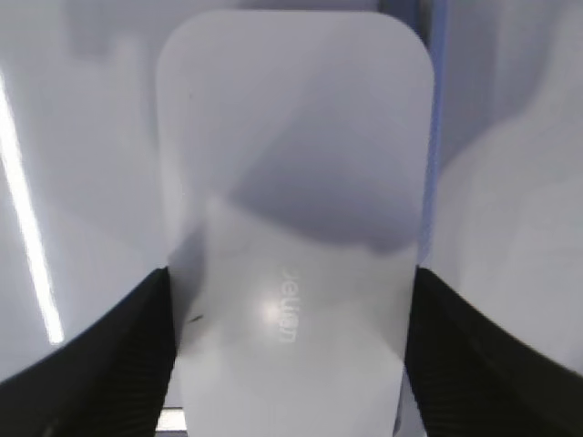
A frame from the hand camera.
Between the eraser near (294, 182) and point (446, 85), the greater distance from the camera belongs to point (446, 85).
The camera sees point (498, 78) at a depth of 13.4 cm.
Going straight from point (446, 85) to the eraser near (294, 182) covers 6.5 cm.
